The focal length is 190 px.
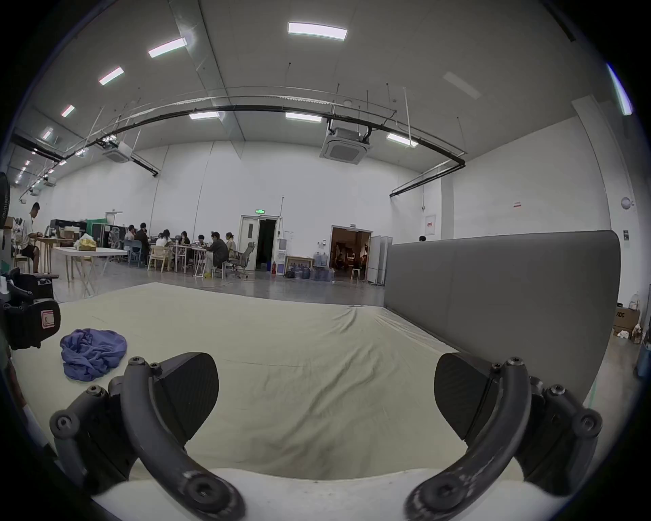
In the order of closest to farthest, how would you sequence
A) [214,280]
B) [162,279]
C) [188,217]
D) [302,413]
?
[302,413] < [162,279] < [214,280] < [188,217]

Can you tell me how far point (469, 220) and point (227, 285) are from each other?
8345 millimetres

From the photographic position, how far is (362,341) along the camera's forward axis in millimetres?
795

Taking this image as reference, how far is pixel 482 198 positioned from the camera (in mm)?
5243

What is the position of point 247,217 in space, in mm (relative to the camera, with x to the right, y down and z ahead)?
(-2987, -1655, 6846)

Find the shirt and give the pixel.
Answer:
[93,352]

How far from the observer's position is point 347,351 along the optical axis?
0.691 metres

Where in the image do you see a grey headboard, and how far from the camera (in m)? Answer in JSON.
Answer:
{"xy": [493, 282], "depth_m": 0.535}

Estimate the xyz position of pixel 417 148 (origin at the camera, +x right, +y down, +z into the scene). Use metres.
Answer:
(3.507, -4.259, 5.977)

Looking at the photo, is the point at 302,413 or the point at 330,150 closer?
the point at 302,413

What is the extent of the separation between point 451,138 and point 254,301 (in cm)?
739.6

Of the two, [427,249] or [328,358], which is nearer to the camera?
[328,358]

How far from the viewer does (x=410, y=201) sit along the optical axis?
26.021ft

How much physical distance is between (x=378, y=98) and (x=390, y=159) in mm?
3687

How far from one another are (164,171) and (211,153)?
2.406 meters

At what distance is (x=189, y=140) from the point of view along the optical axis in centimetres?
587.5

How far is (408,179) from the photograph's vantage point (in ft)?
25.736

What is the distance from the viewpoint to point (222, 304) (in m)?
1.070

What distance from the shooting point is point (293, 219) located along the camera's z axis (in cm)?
710.2
